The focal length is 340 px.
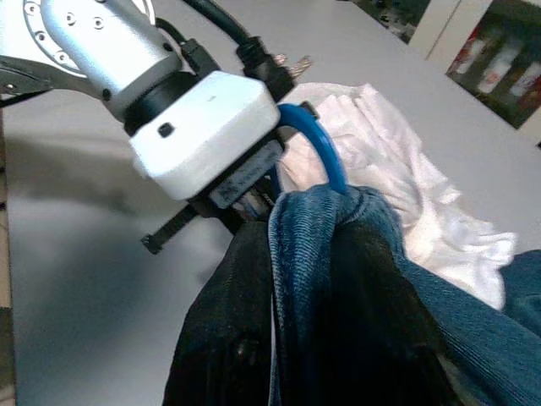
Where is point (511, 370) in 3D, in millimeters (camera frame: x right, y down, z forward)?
(56, 39, 79)

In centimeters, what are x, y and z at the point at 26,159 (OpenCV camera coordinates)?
(-21.2, -3.5, 29.2)

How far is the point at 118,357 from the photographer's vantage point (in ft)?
0.697

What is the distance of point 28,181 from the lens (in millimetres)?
279

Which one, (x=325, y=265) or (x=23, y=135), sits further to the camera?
(x=23, y=135)

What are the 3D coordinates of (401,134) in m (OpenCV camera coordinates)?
(0.153, -0.077, 0.399)

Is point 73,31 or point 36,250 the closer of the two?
point 73,31

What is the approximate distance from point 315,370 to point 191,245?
0.213m

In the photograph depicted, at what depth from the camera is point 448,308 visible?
8.6 centimetres

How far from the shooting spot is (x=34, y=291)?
22.6cm

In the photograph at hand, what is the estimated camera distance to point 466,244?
292 mm

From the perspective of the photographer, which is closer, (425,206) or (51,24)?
(51,24)

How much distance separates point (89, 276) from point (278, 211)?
0.207m

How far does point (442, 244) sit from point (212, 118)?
24.3cm

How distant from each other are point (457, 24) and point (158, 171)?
0.981 meters

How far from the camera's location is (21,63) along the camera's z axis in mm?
167

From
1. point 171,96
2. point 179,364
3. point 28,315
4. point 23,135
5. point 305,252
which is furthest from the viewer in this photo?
point 23,135

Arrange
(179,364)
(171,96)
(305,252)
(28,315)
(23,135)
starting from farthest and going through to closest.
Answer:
(23,135)
(28,315)
(171,96)
(305,252)
(179,364)

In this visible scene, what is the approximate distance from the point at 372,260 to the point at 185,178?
2.71 inches

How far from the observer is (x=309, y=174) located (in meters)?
0.312

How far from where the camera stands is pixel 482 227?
1.045ft

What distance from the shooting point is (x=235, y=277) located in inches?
2.61

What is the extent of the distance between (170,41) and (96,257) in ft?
0.543
